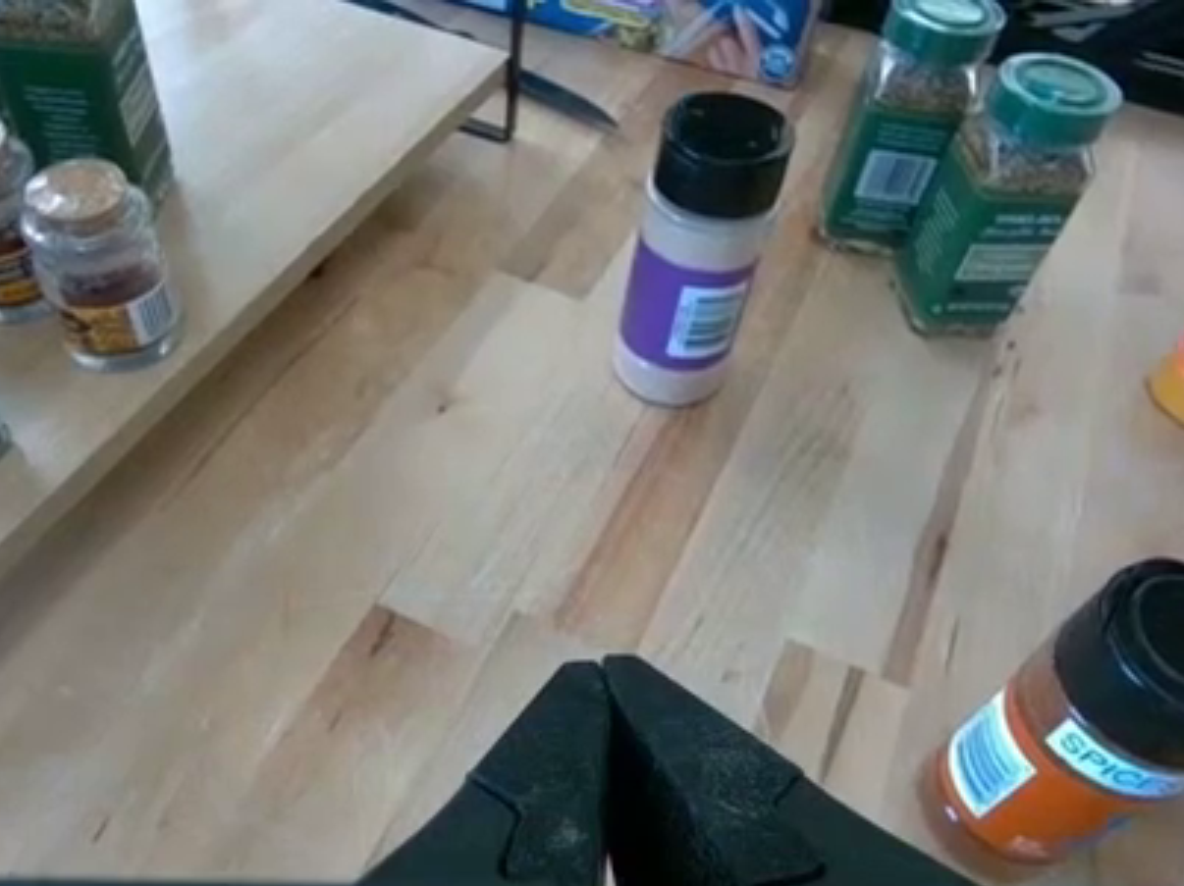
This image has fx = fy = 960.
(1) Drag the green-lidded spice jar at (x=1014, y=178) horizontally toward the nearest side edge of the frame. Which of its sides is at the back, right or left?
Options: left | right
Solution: left
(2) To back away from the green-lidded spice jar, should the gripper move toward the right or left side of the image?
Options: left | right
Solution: left
